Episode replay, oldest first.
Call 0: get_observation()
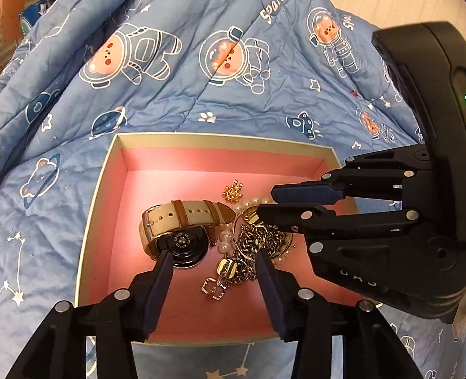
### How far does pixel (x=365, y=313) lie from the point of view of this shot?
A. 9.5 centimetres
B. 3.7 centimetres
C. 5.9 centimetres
C

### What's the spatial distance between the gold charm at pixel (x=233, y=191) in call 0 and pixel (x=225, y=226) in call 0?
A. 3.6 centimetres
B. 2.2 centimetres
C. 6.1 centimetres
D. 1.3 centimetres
A

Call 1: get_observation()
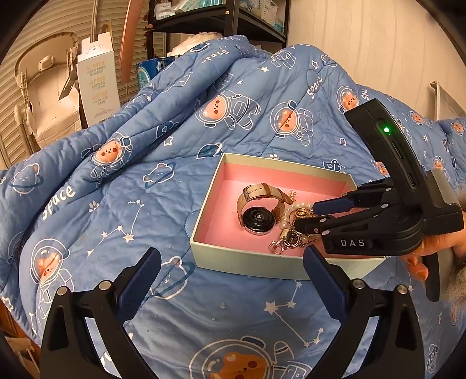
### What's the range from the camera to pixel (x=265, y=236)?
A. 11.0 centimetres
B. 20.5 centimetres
B

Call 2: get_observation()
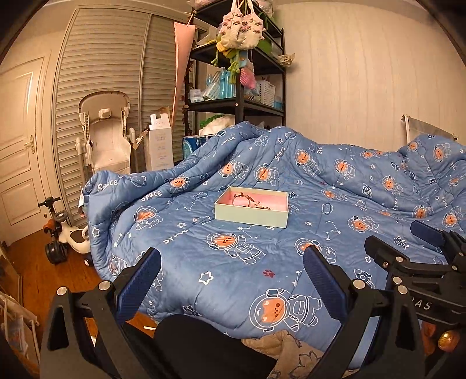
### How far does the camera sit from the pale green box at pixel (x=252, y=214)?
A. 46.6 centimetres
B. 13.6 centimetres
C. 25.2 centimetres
A

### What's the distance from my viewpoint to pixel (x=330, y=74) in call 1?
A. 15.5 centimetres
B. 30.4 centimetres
B

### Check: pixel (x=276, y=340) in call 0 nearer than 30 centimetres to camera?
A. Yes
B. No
A

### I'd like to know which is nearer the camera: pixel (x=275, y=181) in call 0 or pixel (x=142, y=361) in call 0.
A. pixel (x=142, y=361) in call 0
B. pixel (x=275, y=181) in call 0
A

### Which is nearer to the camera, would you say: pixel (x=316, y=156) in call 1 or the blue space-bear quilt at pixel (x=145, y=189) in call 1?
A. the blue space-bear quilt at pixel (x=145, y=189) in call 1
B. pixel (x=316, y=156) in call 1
A

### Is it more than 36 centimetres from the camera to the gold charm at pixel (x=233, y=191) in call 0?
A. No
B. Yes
A

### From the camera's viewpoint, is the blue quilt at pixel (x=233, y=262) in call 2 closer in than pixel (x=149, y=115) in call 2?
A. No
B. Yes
B

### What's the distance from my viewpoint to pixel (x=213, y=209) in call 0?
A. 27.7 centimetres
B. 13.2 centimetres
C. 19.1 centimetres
B

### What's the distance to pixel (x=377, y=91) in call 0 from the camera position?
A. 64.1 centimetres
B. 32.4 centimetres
B

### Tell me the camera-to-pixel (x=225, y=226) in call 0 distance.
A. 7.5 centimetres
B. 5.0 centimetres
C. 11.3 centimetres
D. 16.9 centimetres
D

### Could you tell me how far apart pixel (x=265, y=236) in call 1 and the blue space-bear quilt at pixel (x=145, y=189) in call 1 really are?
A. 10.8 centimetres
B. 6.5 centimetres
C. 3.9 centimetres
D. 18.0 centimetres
D

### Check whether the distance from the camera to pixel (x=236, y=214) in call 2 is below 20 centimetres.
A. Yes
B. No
B

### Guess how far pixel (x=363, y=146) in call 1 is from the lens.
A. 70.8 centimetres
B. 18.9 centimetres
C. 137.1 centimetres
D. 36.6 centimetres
D

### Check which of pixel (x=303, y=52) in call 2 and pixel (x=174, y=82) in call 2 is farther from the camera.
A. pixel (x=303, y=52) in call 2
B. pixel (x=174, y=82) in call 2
B

